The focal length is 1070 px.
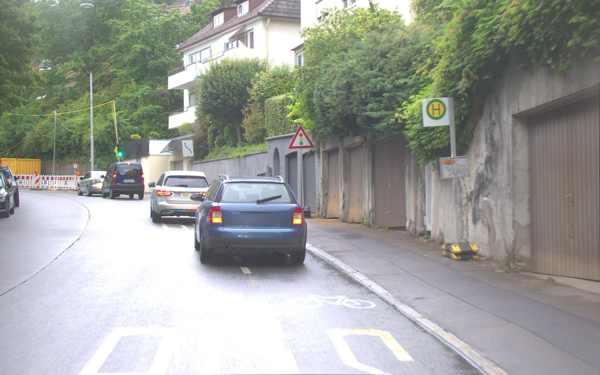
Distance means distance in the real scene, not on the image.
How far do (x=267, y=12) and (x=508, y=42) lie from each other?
5037cm

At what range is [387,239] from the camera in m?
21.9

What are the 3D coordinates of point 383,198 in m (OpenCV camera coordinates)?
(2.13, 0.36, 26.57)

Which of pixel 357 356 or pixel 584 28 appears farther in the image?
pixel 584 28

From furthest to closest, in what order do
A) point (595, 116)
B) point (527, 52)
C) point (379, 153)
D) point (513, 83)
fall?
point (379, 153) → point (513, 83) → point (527, 52) → point (595, 116)

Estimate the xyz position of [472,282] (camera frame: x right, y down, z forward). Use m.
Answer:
(2.39, 1.34, 14.62)

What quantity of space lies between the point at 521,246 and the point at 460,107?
2.77m

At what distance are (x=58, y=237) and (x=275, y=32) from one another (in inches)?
1688

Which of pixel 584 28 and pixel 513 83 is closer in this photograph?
pixel 584 28

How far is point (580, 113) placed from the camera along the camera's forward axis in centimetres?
1397

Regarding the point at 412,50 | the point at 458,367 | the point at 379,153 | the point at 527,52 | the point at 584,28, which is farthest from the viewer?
the point at 379,153

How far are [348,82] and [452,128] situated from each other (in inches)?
238

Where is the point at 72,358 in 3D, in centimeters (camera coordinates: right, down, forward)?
(-183, 141, 871)

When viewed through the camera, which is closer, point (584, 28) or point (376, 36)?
point (584, 28)

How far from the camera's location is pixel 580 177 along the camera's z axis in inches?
550

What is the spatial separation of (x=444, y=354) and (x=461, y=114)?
8.81m

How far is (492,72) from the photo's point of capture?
16.5 metres

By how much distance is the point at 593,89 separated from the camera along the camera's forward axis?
503 inches

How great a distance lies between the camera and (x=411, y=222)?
77.1 ft

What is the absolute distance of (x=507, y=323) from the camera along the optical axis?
10.6 metres

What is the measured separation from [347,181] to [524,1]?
18.5m

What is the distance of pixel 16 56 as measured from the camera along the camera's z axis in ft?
116

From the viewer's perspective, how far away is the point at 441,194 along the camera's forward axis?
69.0 feet
